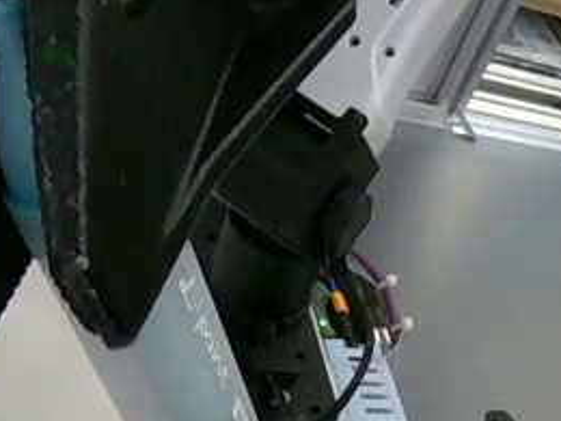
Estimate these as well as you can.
<question>Kindly provide the distance between point (x=67, y=355) and point (x=486, y=16). Use centimetres.</question>
<answer>51.0 cm</answer>
<question>What depth would a depth sensor at the camera report for point (x=67, y=355)? Use centimetres.</question>
<answer>46.8 cm</answer>
<question>Please tell me the depth of point (x=359, y=44) as seen from the camera. Use centimetres.</question>
<answer>43.3 cm</answer>
